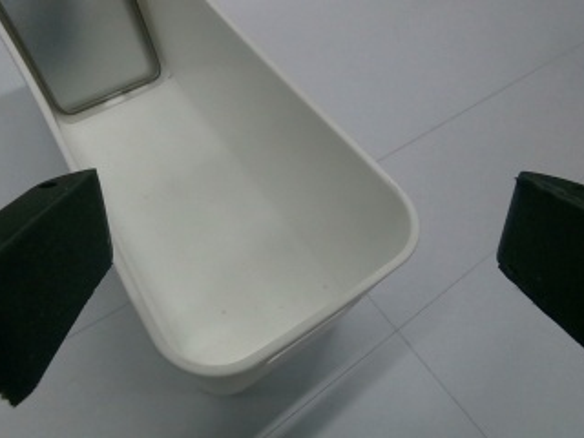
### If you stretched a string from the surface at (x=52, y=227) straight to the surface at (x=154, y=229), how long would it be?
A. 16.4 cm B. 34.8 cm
A.

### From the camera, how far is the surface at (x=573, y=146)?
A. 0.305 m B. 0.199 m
A.

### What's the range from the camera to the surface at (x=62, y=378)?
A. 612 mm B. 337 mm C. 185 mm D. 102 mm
C.

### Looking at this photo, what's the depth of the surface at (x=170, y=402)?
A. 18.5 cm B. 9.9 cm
A.

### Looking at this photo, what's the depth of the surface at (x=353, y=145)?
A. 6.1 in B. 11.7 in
A.

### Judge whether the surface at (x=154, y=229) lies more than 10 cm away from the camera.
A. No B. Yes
B.

